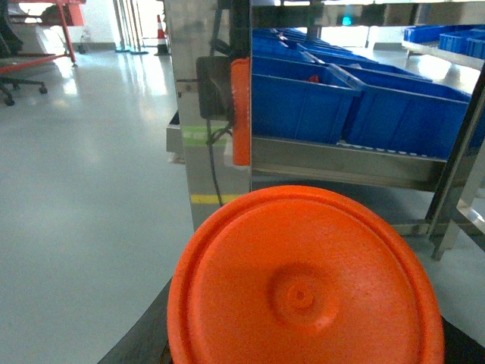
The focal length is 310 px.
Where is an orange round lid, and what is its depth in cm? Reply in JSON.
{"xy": [293, 276], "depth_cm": 6.4}
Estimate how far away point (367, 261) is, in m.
0.07
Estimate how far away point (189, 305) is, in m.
0.06
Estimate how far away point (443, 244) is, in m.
0.86
